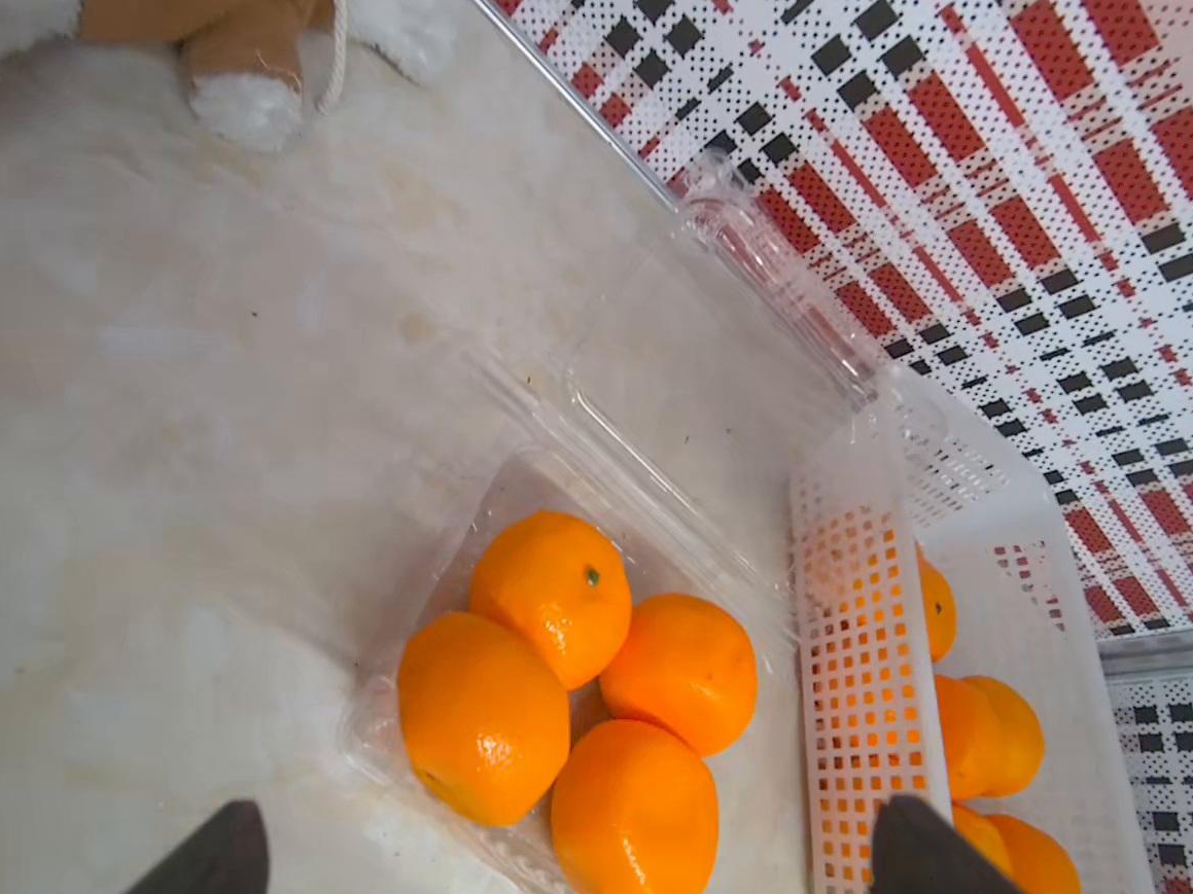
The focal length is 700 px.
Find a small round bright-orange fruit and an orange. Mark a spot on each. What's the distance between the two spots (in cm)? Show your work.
Small round bright-orange fruit: pixel (486, 707), depth ~ 24.9 cm
Orange: pixel (636, 815), depth ~ 28.4 cm
Difference in the image plane ~ 7.8 cm
Depth difference = 28.4 - 24.9 = 3.5 cm
Total distance = sqrt(difference in the image plane**2 + depth difference**2) = sqrt(7.8**2 + 3.5**2) = 8.5 cm
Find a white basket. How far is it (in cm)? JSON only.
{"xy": [1001, 532], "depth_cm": 57.8}
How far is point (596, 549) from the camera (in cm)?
31.0
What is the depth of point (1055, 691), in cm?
50.5
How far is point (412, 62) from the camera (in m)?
0.383
